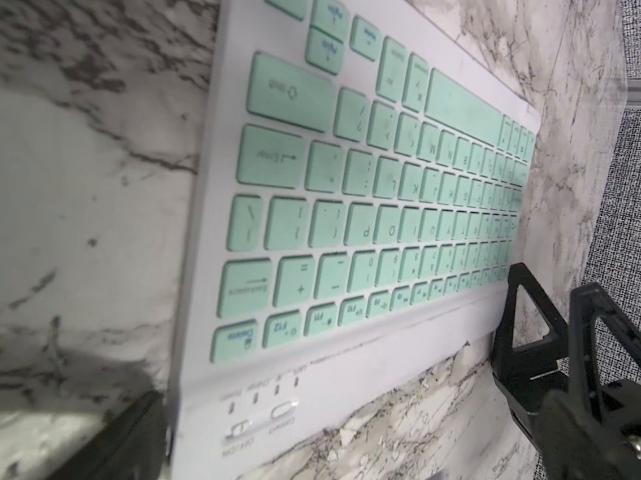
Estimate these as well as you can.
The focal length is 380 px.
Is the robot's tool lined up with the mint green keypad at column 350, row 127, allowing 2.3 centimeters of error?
nope

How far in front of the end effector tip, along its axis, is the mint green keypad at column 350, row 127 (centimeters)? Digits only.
6.2

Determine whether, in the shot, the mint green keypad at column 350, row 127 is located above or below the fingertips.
above

